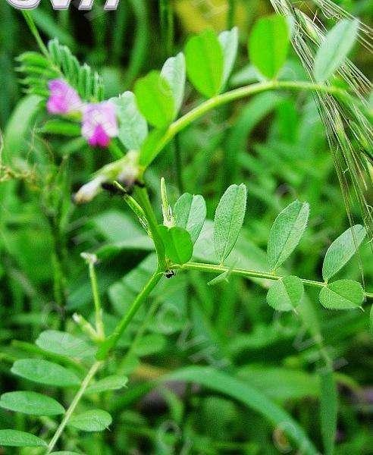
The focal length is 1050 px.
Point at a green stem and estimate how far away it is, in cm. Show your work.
Pixel: (226, 100)
Endpoints: (139, 158), (343, 89)
Apparent span = √((343 − 139)² + (158 − 89)²) = 215 px
Physical span ≈ 5.0 cm
Distance from the camera = focal length × physical span ÷ apparent span = 1050 × 5.0 ÷ 215 = 24.4 cm
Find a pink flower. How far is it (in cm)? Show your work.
Pixel: (99, 123)
Endpoints: (98, 146), (101, 102)
Apparent span = √((101 − 98)² + (146 − 102)²) = 44 px
Physical span ≈ 1.1 cm
Distance from the camera = focal length × physical span ÷ apparent span = 1050 × 1.1 ÷ 44 = 26.2 cm
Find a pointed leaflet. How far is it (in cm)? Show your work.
Pixel: (229, 220)
Endpoints: (219, 262), (237, 185)
Apparent span = √((237 − 219)² + (262 − 185)²) = 79 px
Physical span ≈ 2.2 cm
Distance from the camera = focal length × physical span ÷ apparent span = 1050 × 2.2 ÷ 79 = 29.2 cm
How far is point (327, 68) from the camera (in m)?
0.245
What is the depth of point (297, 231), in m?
0.287
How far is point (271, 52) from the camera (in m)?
0.249
